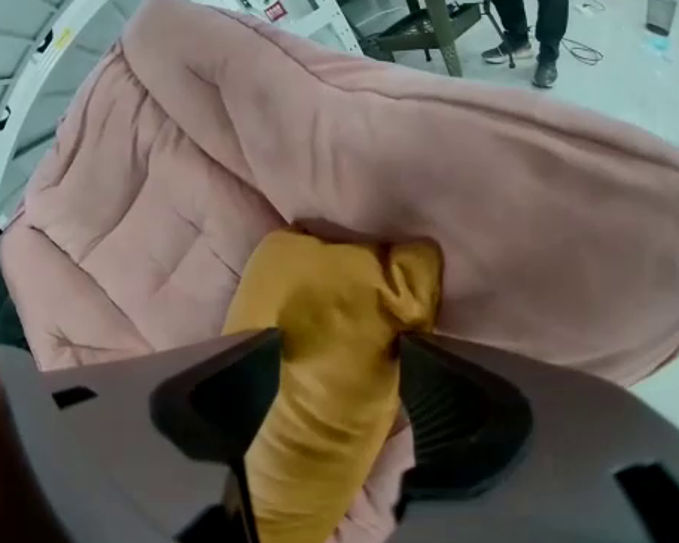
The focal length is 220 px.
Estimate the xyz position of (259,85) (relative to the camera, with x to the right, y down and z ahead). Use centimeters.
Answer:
(-7.4, -16.5, 15.2)

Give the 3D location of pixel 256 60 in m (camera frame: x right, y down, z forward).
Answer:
(-0.080, -0.194, 0.145)

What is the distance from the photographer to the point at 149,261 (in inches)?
12.92

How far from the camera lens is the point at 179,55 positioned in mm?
159

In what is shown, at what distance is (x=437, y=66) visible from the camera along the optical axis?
90.1 cm

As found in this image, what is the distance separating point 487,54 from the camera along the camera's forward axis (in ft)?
2.189

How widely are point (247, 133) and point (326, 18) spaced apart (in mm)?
596

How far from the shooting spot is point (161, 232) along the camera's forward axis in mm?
323

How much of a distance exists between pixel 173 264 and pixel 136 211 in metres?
0.120

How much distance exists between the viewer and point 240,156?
0.833ft

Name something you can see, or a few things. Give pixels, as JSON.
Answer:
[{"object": "cushion", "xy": [325, 400]}]

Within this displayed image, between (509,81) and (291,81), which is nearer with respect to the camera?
(291,81)

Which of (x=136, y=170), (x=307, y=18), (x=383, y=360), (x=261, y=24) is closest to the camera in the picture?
(x=383, y=360)

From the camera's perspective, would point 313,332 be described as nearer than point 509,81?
Yes

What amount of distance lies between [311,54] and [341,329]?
0.206 meters

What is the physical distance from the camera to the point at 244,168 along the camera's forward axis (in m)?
0.269

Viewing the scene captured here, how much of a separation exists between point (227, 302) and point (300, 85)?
32.1cm

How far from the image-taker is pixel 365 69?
114mm
